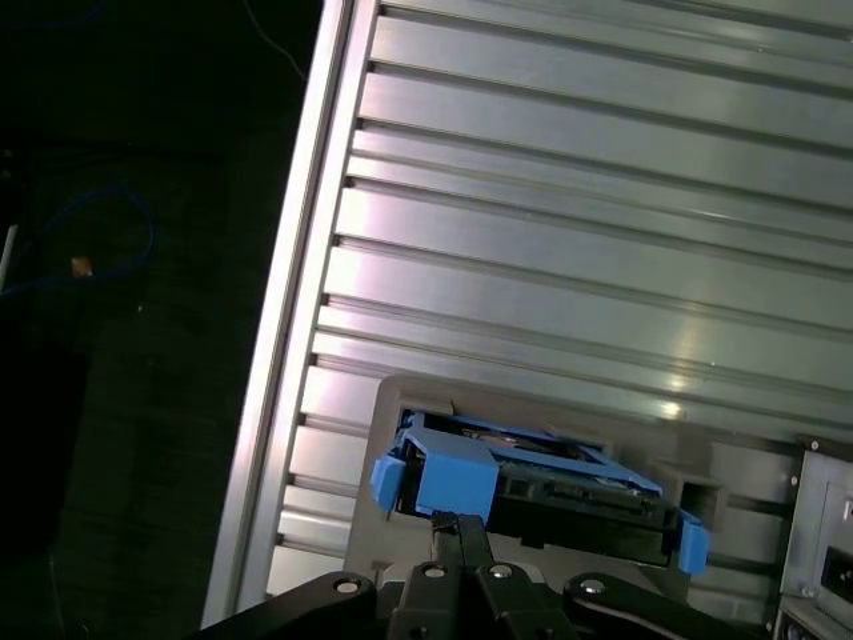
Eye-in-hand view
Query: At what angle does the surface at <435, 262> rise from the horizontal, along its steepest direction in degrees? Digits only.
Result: 0
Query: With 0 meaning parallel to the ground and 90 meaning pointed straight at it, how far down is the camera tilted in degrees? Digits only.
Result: 87
